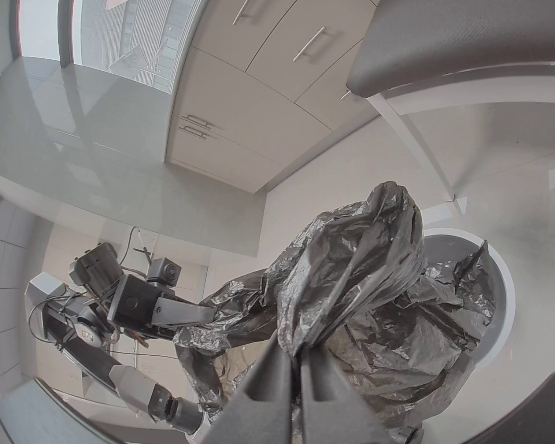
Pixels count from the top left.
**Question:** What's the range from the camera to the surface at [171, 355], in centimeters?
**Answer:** 196.5

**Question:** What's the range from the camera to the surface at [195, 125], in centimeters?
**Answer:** 83.8

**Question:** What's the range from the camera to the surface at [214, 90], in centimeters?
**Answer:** 65.8

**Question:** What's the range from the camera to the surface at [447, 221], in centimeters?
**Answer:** 39.2

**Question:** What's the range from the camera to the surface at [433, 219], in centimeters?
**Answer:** 43.0

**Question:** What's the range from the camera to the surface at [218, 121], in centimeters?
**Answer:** 81.4

